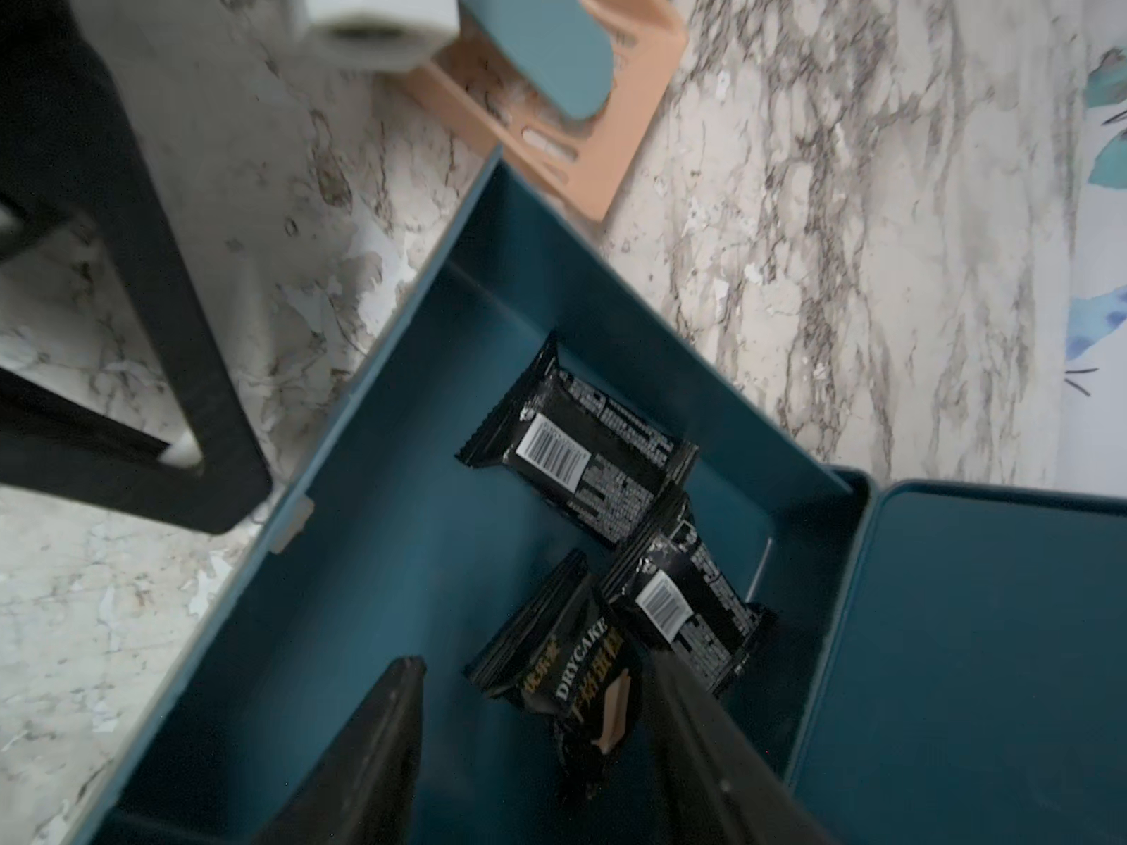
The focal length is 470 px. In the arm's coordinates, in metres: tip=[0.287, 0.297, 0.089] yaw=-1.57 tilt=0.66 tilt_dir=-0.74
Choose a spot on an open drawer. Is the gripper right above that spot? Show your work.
Open drawer: at (370, 585)
Where the gripper would land: (423, 579)
Error right in the image ≈ -0.017 m
Error up in the image ≈ 0.000 m
Image right, in the arm's axes = (cos(yaw), sin(yaw)) = (cos(-1.57), sin(-1.57)) = (0.001, -1.000)
Image up, in the arm's axes = (-sin(yaw), cos(yaw)) = (1.000, 0.001)
Move = error right * image right + error up * image up = -0.017 * (0.001, -1.000) + 0.000 * (1.000, 0.001) = (0.000, 0.017) m
Goal = tip + move = (0.287, 0.297) + (0.000, 0.017) = (0.287, 0.314) m
Length of the move = sqrt(0.000^2 + 0.017^2) = 0.017 m
Lined up (within 0.02 m)? 0.017 < 0.02, so yes
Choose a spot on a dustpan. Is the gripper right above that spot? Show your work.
Dustpan: at (640, 86)
Where the gripper would land: (423, 579)
Error right in the image ≈ 0.074 m
Error up in the image ≈ 0.169 m
Image right, in the arm's axes = (cos(yaw), sin(yaw)) = (cos(-1.57), sin(-1.57)) = (0.001, -1.000)
Image up, in the arm's axes = (-sin(yaw), cos(yaw)) = (1.000, 0.001)
Move = error right * image right + error up * image up = 0.074 * (0.001, -1.000) + 0.169 * (1.000, 0.001) = (0.169, -0.074) m
Goal = tip + move = (0.287, 0.297) + (0.169, -0.074) = (0.456, 0.223) m
Length of the move = sqrt(0.169^2 + (-0.074)^2) = 0.184 m
Lined up (within 0.02 m)? 0.184 >= 0.02, so no
